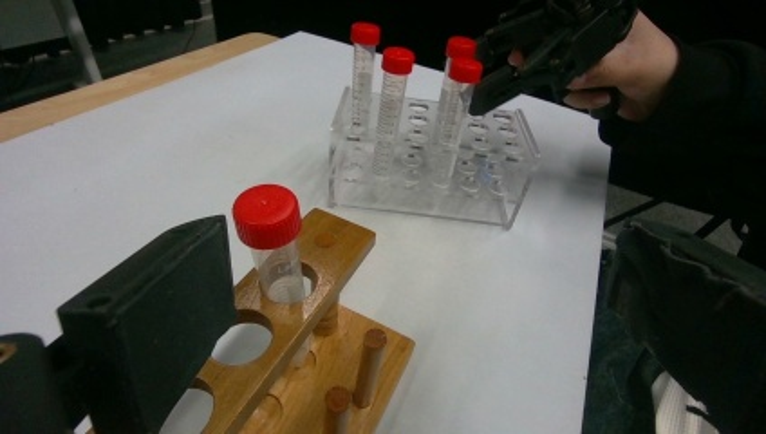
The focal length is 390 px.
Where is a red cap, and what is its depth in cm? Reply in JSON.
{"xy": [266, 210], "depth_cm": 12.3}
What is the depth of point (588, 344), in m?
0.254
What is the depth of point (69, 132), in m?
0.373
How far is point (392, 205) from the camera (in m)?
0.326
